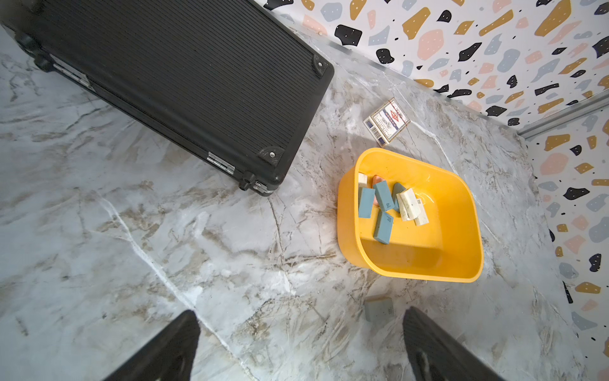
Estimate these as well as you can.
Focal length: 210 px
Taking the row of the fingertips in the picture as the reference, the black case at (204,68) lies above it.
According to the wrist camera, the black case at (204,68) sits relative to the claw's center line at 101 millimeters up.
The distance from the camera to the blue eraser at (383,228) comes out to 338 millimeters.
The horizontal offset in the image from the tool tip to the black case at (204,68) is 108 millimeters to the left.
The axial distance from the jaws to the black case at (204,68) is 211 millimeters.
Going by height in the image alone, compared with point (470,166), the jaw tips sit lower.
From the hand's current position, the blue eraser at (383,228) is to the right.
